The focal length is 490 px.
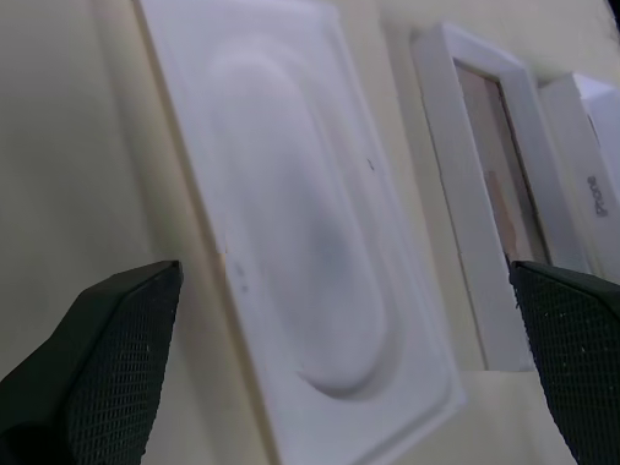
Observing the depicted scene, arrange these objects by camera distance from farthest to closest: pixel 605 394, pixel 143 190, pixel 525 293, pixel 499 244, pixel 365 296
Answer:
1. pixel 499 244
2. pixel 365 296
3. pixel 143 190
4. pixel 525 293
5. pixel 605 394

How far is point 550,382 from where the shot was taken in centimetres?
8.7

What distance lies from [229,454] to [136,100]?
103mm

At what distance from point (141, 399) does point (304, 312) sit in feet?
0.276

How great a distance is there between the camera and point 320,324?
161 millimetres

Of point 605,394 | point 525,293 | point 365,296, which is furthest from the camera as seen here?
point 365,296

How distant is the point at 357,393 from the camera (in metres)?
0.162

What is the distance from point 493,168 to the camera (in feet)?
0.883

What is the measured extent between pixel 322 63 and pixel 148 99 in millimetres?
83

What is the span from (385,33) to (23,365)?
0.220 metres

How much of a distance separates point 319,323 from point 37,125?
3.95 inches

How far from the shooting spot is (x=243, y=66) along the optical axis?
170 millimetres

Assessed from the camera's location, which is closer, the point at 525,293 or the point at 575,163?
the point at 525,293

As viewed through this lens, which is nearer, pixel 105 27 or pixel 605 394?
pixel 605 394

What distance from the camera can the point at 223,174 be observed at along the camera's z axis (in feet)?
0.498

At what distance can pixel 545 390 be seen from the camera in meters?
0.089

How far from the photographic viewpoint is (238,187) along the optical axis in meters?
0.154

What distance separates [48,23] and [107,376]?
109mm

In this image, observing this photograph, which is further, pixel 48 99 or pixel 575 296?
pixel 48 99

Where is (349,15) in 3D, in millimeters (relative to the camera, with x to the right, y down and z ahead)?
(18, -99, 219)

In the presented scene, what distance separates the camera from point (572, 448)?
0.081 meters

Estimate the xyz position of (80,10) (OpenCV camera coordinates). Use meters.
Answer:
(-0.066, -0.064, 0.136)

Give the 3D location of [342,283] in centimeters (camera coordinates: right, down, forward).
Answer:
(1.2, 1.8, 17.3)
